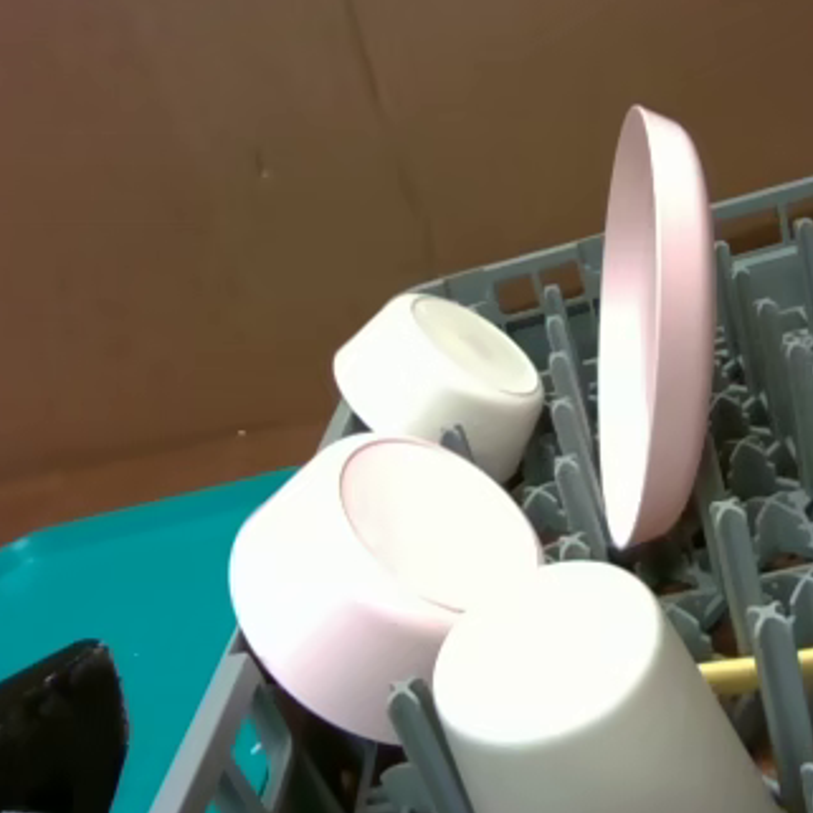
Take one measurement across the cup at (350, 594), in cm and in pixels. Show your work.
Real size: about 10.8 cm
Edges: (279, 682), (462, 459)
Apparent size = sqrt((462 - 279)^2 + (682 - 459)^2) = 288 px
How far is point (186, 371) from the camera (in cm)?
69.0
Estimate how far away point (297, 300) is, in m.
0.648
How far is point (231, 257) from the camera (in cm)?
63.9
